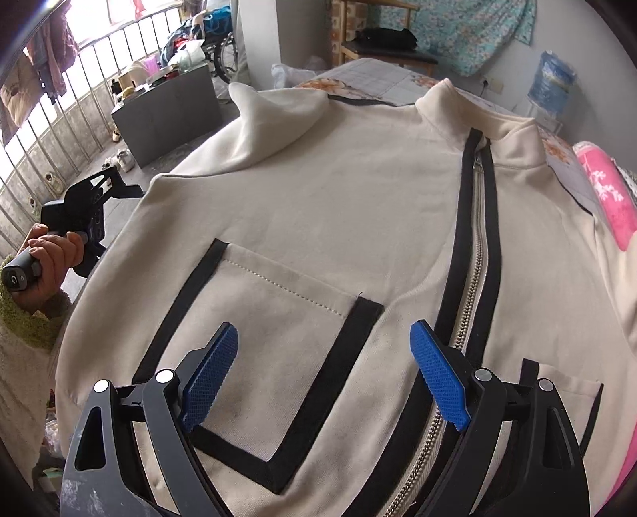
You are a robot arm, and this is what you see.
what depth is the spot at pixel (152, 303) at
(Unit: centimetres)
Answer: 15.1 centimetres.
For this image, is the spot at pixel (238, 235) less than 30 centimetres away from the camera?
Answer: Yes.
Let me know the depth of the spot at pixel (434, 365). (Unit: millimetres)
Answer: 83 millimetres.
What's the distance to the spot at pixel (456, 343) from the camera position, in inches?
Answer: 4.9 inches.
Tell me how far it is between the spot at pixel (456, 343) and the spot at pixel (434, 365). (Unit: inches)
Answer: 2.2 inches.
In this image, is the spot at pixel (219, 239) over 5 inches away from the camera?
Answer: Yes.
